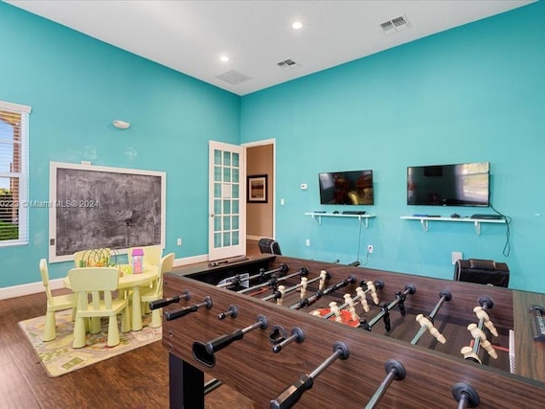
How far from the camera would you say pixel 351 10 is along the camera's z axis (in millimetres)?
3500

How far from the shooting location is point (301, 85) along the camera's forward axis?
5.42m

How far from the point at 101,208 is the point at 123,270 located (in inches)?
74.0

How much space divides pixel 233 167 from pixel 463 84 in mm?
4314

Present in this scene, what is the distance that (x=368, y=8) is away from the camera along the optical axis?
3.46 m

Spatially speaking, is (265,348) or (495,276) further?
(495,276)

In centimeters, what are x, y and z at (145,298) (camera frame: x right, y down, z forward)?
(-125, 93, 290)

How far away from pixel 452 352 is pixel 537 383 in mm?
418

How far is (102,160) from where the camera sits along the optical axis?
4.44m

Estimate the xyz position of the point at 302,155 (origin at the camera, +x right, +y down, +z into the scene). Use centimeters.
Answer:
(56, -91, 542)

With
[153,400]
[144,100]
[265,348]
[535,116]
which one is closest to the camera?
[265,348]

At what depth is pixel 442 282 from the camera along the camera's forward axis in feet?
4.12

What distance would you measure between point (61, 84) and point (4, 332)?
3.12 m

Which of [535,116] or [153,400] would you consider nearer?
[153,400]

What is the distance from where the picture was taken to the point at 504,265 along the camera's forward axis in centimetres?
229

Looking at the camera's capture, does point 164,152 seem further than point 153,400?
Yes

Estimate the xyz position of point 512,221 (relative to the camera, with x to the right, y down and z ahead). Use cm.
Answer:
(285, 21, 336)

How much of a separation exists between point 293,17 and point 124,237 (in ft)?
13.1

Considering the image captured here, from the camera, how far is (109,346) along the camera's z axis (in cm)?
247

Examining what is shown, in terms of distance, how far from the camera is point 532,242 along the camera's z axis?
326 centimetres

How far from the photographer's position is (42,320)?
2.99m

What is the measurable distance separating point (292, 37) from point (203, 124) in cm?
244

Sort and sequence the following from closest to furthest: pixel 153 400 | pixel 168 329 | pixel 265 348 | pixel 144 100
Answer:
pixel 265 348
pixel 168 329
pixel 153 400
pixel 144 100
